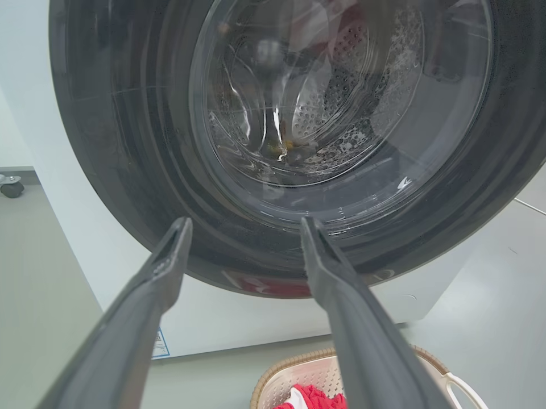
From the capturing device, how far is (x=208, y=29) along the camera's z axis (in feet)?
0.717

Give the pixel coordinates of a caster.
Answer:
(12, 188)

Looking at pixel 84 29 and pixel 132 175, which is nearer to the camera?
pixel 84 29

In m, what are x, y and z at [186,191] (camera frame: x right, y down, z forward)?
(-0.090, -0.014, 0.283)

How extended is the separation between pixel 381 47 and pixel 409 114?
8.8 centimetres

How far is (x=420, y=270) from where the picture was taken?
48.3cm

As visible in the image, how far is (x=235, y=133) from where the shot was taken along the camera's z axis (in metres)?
0.305

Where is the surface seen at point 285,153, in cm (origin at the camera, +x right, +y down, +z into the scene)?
(1.5, -6.3, 35.1)

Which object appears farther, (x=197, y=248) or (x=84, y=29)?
(x=197, y=248)

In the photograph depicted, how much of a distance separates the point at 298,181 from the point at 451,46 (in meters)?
0.205

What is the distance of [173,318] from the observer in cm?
41.3

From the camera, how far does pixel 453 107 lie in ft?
1.068

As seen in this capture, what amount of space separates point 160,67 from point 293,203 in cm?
21.4

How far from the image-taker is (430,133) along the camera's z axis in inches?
13.71

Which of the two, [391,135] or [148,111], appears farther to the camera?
[391,135]

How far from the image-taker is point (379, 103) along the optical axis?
339mm

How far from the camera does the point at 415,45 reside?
299 millimetres

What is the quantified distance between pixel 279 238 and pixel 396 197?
0.162 metres
